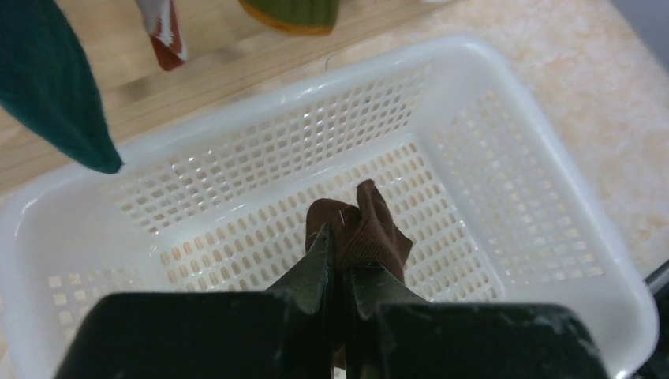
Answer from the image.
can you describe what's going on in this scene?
a black gripper is reaching over a white plastic basket with lots of small holes in it. a few pieces of fabric in different colours are lying on a wooden surface beside the basket. the floor or surface on the other side has a pale, mottled look.
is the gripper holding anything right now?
yes, it looks like it's pinching a piece of dark brown fabric between its fingers.
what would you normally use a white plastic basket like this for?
holding laundry or storing things
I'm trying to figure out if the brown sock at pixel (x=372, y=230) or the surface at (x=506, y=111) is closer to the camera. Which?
brown sock at pixel (x=372, y=230)
